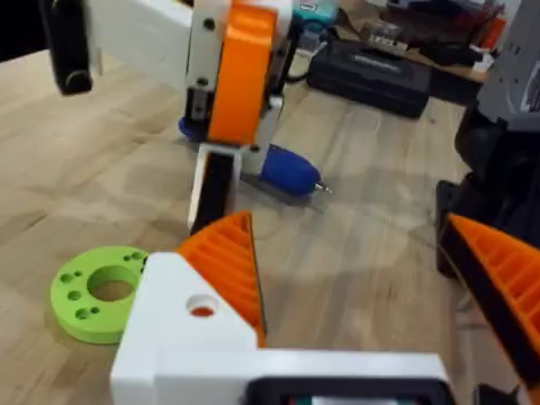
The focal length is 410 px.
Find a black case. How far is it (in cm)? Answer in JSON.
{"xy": [370, 72], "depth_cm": 71.2}
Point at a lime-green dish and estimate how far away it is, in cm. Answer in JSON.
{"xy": [100, 293], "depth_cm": 33.2}
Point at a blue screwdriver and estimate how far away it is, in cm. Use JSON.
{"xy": [286, 169], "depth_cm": 45.5}
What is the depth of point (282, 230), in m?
0.432
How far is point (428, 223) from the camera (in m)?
0.493
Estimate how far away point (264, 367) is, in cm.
10.5
